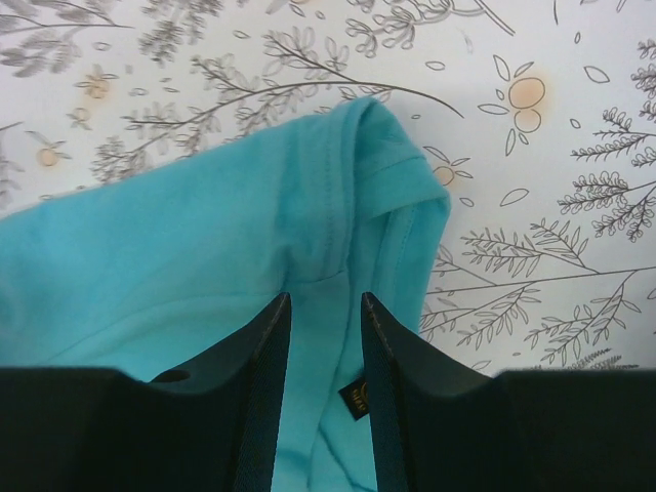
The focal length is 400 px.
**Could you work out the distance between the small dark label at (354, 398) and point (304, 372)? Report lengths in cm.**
~2.5 cm

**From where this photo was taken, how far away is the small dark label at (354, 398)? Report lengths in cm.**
~17.8 cm

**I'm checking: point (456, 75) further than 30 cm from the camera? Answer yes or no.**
no

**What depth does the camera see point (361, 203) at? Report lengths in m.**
~0.156 m

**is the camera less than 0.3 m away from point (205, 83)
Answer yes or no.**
yes

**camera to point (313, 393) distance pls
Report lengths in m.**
~0.187 m

